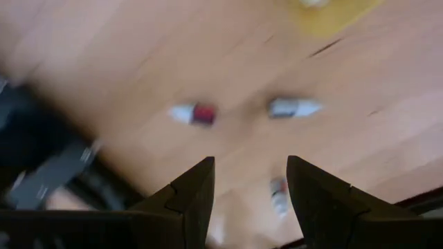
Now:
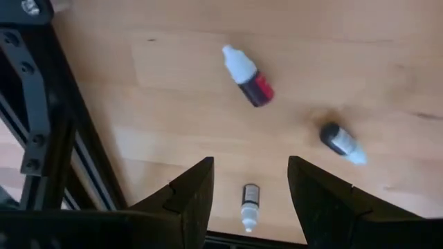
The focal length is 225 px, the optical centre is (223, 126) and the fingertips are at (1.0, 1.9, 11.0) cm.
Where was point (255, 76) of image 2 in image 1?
[194, 110]
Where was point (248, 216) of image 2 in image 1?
[279, 202]
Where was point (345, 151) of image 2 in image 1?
[291, 111]
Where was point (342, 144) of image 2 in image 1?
[283, 109]
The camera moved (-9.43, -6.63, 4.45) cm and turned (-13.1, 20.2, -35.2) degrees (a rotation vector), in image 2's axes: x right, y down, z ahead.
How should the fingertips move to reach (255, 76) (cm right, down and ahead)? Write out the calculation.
In image 1: (194, 110)
Lens distortion: small
Corrected for the turn = (194, 110) rotated by (13.1, -20.2, 35.2) degrees = (142, 12)
Shift in x = 142 - 255 = -113 px
Pixels from centre = 142 - 223 = -81 px
Depth = (focal length * move right - pixels from centre * move ahead) / shift = (225 * (-9.43) - (-81) * 4.45) / (-113) = (-2121.75 - (-360.45)) / (-113) = -1761.3 / (-113) = 15.6 cm
Right of the camera = (x - centre x) * depth / focal length = (255 - 223) * 15.6 / 225 = 2.2 cm
Down from the camera = (y - centre y) * depth / focal length = (76 - 126) * 15.6 / 225 = -3.5 cm
From the fingertips = (right, down, depth) - fingertips = (2.2, -3.5, 15.6) - (1.0, 1.9, 11.0) = (1.2, -5.4, 4.6) cm
Would the fingertips close on that exact spot? no
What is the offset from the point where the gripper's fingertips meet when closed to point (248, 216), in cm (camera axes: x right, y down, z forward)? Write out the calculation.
In image 1: (279, 202)
Lens distortion: small
Corrected for the turn = (279, 202) rotated by (13.1, -20.2, 35.2) degrees = (166, 145)
Shift in x = 166 - 248 = -82 px
Pixels from centre = 166 - 223 = -57 px
Depth = (focal length * move right - pixels from centre * move ahead) / shift = (225 * (-9.43) - (-57) * 4.45) / (-82) = (-2121.75 - (-253.65)) / (-82) = -1868.1 / (-82) = 22.8 cm
Right of the camera = (x - centre x) * depth / focal length = (248 - 223) * 22.8 / 225 = 2.5 cm
Down from the camera = (y - centre y) * depth / focal length = (216 - 126) * 22.8 / 225 = 9.1 cm
From the fingertips = (right, down, depth) - fingertips = (2.5, 9.1, 22.8) - (1.0, 1.9, 11.0) = (1.5, 7.2, 11.8) cm
Would the fingertips close on that exact spot? no
